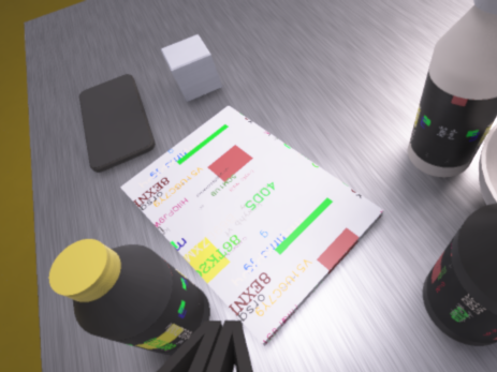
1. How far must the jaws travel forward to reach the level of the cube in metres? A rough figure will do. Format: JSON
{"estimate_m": 0.33}
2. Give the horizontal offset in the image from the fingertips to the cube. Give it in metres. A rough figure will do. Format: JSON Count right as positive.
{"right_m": -0.10}
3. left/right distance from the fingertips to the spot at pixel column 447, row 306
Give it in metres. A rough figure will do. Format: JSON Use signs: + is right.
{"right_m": 0.12}
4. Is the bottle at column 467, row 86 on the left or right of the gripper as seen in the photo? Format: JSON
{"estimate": "right"}
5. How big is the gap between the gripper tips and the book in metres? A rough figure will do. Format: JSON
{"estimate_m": 0.21}
